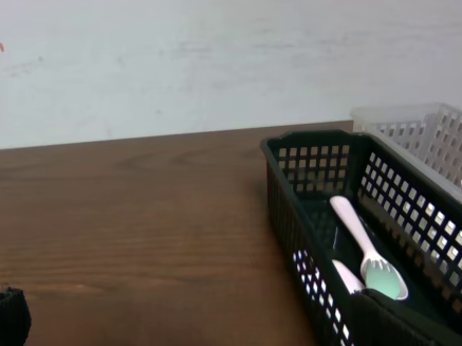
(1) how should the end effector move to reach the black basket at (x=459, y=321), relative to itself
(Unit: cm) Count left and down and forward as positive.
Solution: -20.9, +13.2, +11.5
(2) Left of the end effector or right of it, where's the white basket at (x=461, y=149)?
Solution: right
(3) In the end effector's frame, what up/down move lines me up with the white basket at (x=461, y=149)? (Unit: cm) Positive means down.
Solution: +6.1
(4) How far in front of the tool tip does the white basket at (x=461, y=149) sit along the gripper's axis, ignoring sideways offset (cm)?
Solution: 29.6
